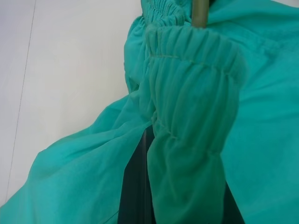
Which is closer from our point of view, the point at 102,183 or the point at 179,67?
the point at 179,67

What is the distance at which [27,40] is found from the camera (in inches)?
12.87

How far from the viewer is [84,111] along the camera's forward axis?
0.225 meters

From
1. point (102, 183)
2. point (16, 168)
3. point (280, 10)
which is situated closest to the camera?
point (102, 183)

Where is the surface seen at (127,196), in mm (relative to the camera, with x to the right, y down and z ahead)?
(-7, 28, 61)

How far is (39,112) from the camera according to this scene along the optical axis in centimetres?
24.8

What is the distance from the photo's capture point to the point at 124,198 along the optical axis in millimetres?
61

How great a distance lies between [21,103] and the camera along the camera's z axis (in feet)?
0.871

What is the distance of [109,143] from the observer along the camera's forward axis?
0.105 meters

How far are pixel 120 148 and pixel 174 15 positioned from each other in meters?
0.074

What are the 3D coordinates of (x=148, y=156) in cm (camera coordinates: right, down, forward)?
(0.0, 1.6, 6.6)

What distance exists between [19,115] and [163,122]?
0.876 feet

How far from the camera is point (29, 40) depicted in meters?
0.325

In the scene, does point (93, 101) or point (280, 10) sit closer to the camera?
point (280, 10)

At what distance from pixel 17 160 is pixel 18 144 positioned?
0.068ft

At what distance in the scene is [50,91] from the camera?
256 millimetres

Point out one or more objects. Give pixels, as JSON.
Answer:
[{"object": "gathered waistband", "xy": [187, 116]}]

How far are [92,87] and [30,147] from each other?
0.108 m
